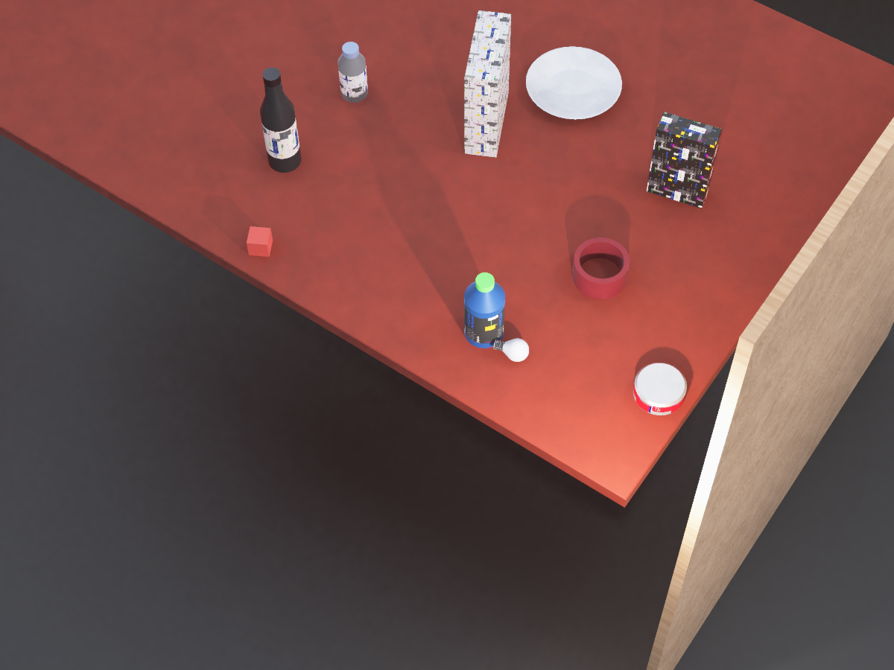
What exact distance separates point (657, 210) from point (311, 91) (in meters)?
0.69

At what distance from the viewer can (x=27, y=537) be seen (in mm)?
3307

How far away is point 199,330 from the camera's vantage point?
3.58 meters

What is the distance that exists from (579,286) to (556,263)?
0.226 feet

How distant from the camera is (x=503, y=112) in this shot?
2831mm

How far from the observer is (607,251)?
267.2 centimetres

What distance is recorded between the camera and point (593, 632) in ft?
10.43

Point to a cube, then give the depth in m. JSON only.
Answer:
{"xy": [259, 241], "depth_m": 2.674}

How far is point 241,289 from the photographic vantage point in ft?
11.95

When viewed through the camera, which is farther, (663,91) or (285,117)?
(663,91)

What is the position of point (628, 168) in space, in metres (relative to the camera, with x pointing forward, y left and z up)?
(2.797, -0.328, 0.301)

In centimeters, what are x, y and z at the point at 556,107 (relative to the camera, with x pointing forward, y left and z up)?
(286.6, -20.2, 42.1)

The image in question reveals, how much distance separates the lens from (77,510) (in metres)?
3.34

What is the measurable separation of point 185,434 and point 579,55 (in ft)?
4.04

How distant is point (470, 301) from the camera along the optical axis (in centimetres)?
250.9

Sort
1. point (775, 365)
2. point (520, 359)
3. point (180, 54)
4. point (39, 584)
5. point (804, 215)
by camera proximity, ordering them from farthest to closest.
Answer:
point (39, 584) → point (180, 54) → point (804, 215) → point (520, 359) → point (775, 365)

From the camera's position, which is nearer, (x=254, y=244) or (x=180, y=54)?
(x=254, y=244)

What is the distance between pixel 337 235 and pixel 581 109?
524 millimetres
